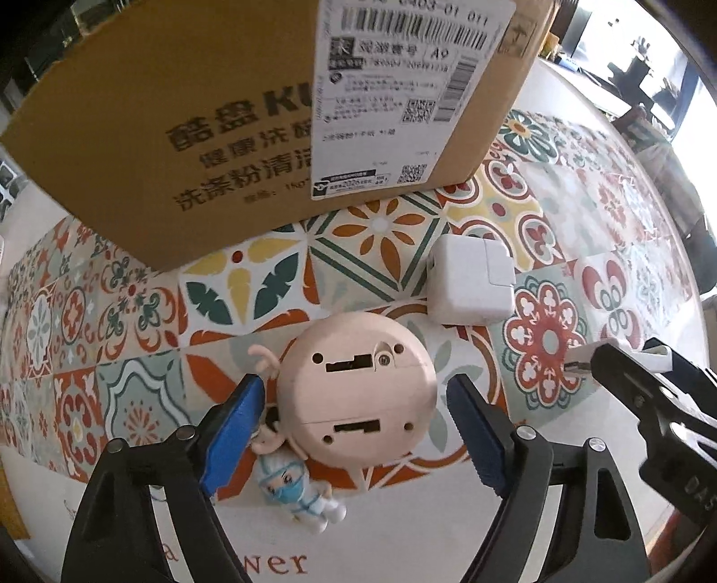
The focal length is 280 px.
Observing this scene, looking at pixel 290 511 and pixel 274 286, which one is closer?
pixel 290 511

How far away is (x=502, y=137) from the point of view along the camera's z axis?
7.85 inches

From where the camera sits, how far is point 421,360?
11.3 centimetres

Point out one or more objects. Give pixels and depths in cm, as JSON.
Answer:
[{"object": "round pink toy", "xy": [356, 390], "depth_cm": 10.6}, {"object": "white power adapter", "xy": [471, 284], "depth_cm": 12.6}, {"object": "large cardboard box", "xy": [223, 125], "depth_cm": 7.8}]

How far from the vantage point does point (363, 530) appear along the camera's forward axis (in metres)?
0.12

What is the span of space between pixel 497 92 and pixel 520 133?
0.17 meters

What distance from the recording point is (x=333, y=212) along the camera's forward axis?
0.552 ft

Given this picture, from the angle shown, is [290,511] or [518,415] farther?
[518,415]

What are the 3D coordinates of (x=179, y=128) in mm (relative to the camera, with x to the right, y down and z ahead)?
(-64, -64, 69)

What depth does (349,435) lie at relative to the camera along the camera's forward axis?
0.10 m

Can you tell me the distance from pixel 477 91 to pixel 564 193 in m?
0.16

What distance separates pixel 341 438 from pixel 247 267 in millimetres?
112

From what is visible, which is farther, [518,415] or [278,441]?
[518,415]

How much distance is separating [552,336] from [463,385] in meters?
0.10

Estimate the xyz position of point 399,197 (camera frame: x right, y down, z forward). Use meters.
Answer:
(0.030, -0.072, 0.173)

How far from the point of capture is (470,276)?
0.13 metres

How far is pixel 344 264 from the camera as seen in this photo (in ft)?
0.52

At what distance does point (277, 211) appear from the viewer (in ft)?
0.47
